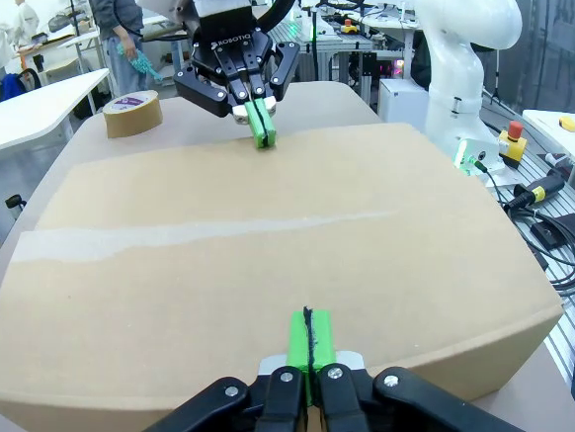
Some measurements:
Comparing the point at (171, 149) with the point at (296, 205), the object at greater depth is the point at (171, 149).
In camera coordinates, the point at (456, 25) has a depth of 53.0 cm.
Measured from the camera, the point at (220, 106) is 30.4 cm away.
